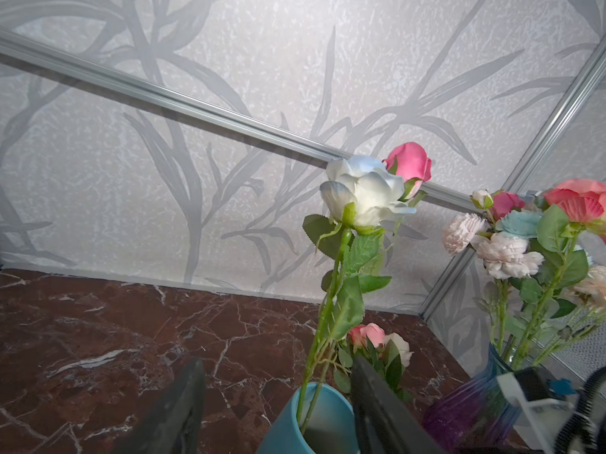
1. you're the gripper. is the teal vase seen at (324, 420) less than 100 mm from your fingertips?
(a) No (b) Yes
a
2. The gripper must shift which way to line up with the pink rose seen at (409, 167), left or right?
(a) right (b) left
a
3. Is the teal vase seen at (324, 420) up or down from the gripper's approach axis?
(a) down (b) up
a
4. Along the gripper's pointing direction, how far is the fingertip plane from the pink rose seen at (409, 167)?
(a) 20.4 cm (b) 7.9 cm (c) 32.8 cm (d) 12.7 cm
a
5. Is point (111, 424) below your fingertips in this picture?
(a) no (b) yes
b
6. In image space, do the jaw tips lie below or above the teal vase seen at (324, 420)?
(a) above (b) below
a
